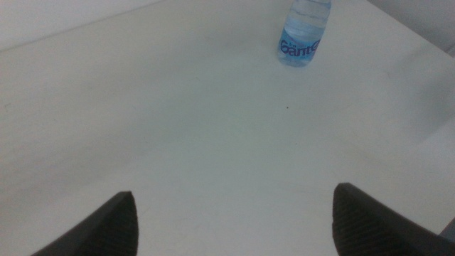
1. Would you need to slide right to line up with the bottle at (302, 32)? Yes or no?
yes
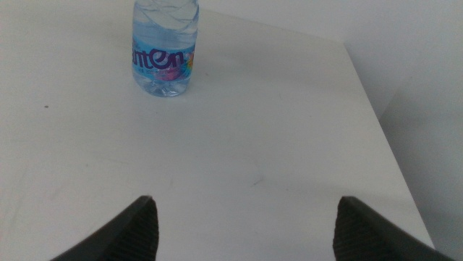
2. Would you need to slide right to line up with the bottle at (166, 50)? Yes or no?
no
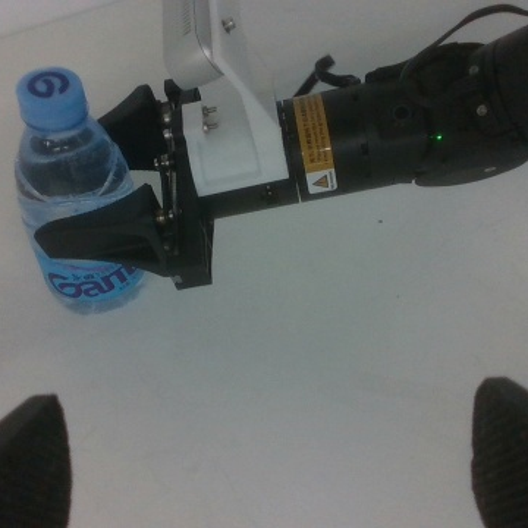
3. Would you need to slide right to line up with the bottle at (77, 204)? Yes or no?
no
